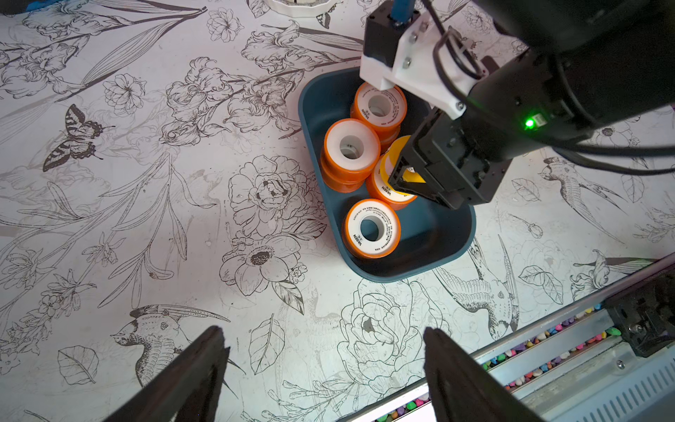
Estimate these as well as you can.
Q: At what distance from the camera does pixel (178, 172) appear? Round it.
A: 0.31 m
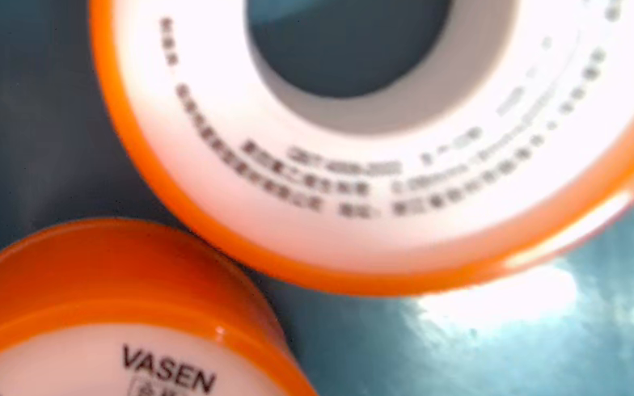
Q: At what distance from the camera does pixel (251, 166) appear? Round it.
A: 0.08 m
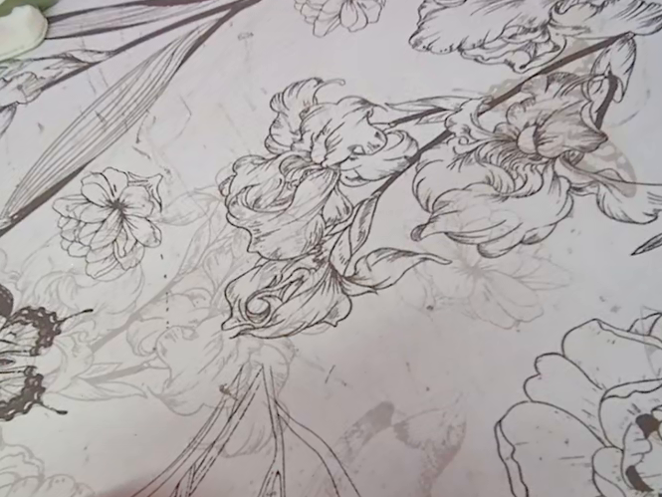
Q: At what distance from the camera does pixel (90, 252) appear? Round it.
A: 0.30 m
